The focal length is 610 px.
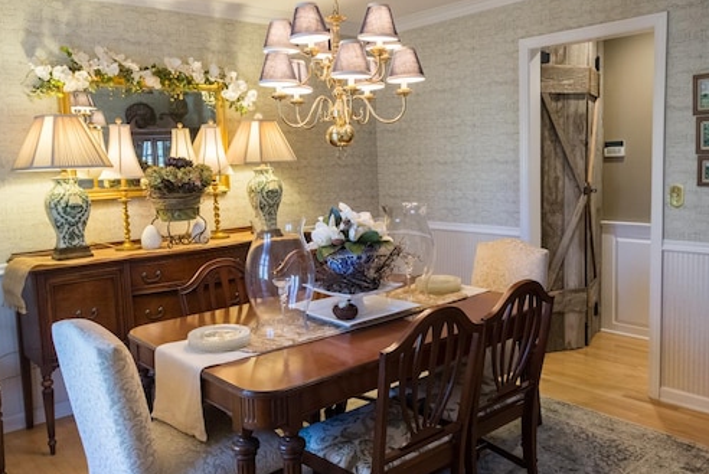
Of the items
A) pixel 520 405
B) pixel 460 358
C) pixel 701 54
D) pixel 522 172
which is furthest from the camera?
pixel 522 172

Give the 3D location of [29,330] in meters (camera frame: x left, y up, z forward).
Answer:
(1.72, -0.49, 3.25)

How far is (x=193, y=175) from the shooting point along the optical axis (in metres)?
3.61

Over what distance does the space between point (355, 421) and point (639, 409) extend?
2014 mm

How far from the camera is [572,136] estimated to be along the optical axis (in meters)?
4.47

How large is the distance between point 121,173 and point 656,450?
320cm

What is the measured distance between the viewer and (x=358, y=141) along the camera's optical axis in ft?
16.6

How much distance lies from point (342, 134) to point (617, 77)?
3048mm

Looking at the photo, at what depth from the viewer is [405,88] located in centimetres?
260

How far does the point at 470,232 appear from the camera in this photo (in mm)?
4536

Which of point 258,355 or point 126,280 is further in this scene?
point 126,280

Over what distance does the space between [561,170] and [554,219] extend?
0.36m

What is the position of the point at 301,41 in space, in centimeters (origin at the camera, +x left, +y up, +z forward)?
(20, 75, 233)

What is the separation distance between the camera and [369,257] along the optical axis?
229 cm

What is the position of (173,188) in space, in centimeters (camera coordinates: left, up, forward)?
(105, 29, 356)

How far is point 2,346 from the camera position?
11.2 feet

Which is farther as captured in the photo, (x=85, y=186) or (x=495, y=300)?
(x=85, y=186)

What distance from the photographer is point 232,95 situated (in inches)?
159

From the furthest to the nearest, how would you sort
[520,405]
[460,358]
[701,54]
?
[701,54] > [520,405] > [460,358]

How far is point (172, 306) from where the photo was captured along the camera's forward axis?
3575 millimetres

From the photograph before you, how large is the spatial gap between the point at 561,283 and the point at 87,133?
335 centimetres

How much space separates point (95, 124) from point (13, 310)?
1138 millimetres

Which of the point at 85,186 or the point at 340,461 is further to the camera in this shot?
the point at 85,186
